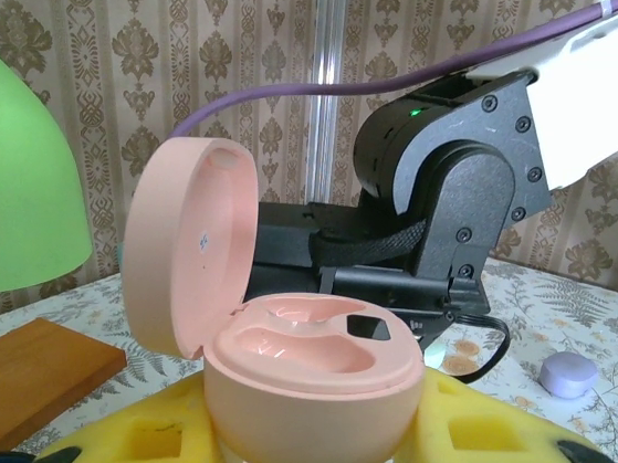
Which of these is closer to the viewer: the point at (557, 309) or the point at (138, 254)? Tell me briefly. The point at (138, 254) sits closer.
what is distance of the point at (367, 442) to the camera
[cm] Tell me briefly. Around 6.3cm.
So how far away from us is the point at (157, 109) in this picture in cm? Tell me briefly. Around 61.2cm.
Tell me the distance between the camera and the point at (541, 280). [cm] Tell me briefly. The point at (541, 280) sits about 67.4cm away.
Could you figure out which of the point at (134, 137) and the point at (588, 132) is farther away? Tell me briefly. My answer is the point at (134, 137).
